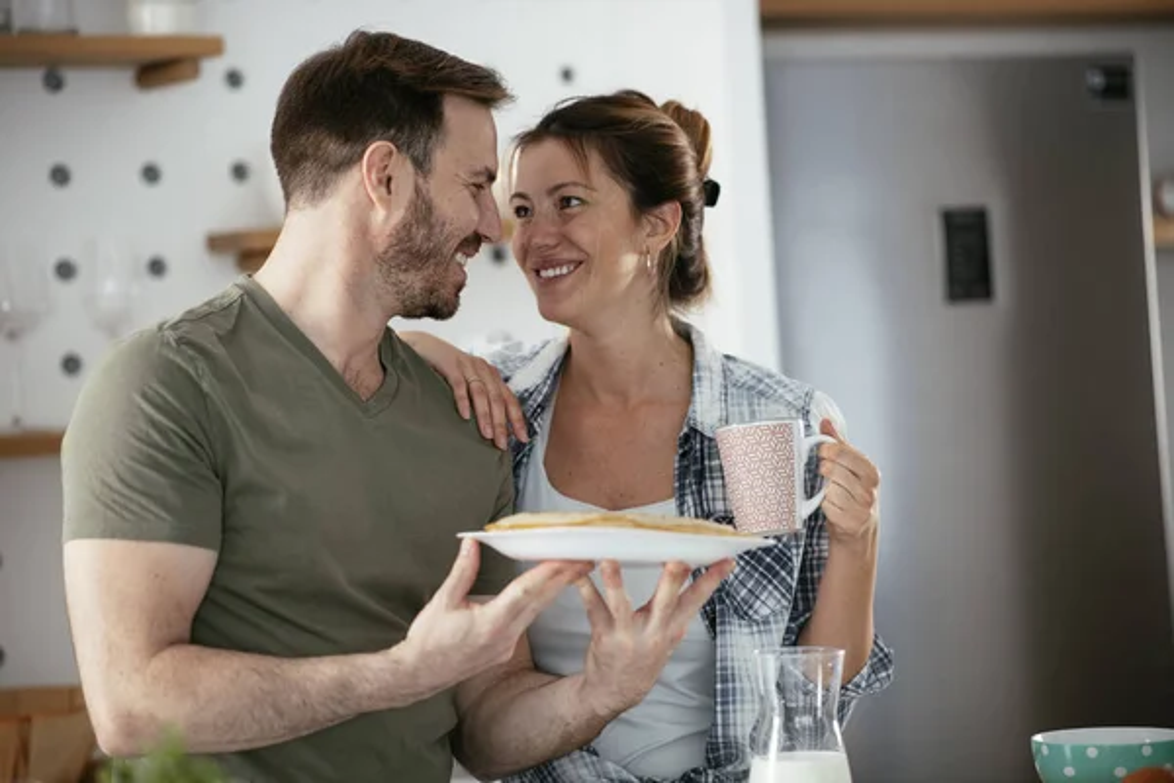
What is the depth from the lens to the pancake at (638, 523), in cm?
156.2
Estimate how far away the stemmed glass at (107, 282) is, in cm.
331.1
